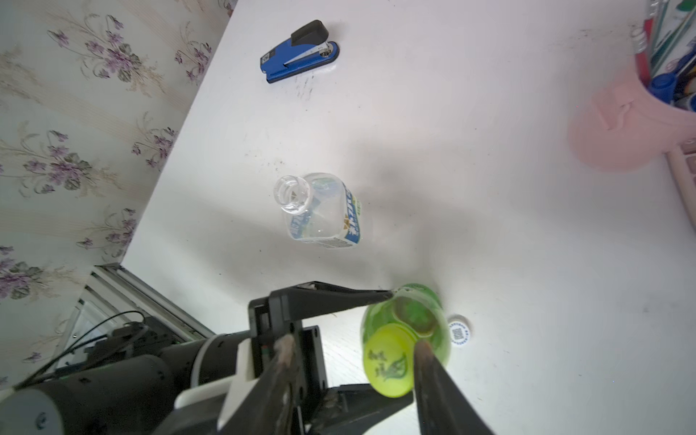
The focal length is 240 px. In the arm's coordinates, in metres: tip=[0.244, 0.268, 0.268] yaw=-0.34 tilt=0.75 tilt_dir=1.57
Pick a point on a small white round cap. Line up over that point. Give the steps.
Small white round cap: at (458, 332)
Going straight down, the gripper lands at: (407, 301)
Offset right in the image ≈ 0.062 m
Offset up in the image ≈ -0.033 m
Image right, in the arm's axes = (cos(yaw), sin(yaw)) = (cos(-0.34), sin(-0.34)) = (0.943, -0.333)
Image up, in the arm's axes = (-sin(yaw), cos(yaw)) = (0.333, 0.943)
Move = offset right × image right + offset up × image up = 0.062 × (0.943, -0.333) + (-0.033) × (0.333, 0.943) = (0.047, -0.052) m
Goal = tip + move = (0.244, 0.268) + (0.047, -0.052) = (0.291, 0.216) m
Distance to move = √(0.047² + (-0.052)²) = 0.070 m
Lined up to begin with (within 0.02 m)? 0.070 ≥ 0.02, so no
